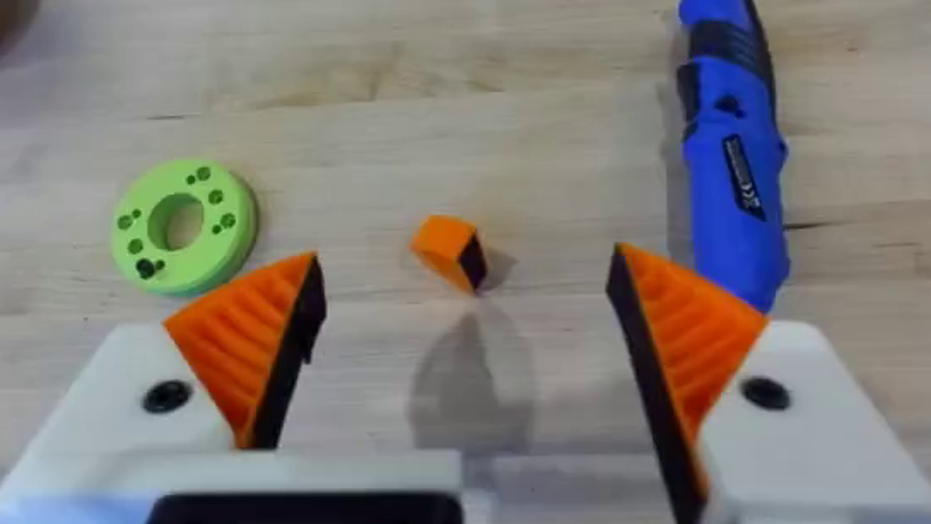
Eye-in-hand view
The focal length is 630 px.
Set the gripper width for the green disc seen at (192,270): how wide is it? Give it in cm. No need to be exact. It measures about 9 cm.
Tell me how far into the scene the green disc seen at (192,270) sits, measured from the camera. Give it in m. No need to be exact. Looks like 0.38 m.
